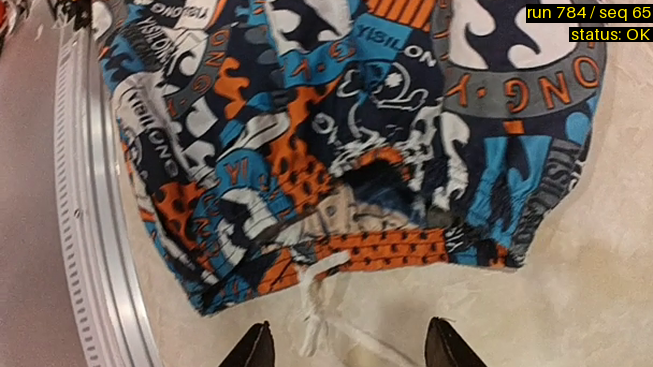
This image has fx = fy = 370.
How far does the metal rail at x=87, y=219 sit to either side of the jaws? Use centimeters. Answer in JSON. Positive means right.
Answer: {"right_cm": -29.2}
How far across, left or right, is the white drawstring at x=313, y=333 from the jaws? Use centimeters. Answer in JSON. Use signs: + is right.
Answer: {"right_cm": -2.5}
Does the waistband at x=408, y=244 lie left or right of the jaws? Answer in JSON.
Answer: {"result": "right"}
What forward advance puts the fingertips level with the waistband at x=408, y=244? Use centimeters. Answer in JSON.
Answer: {"result_cm": 12.6}
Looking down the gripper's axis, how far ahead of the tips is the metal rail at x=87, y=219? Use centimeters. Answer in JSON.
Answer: {"result_cm": 21.6}
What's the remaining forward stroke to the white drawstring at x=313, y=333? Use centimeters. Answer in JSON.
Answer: {"result_cm": 10.7}
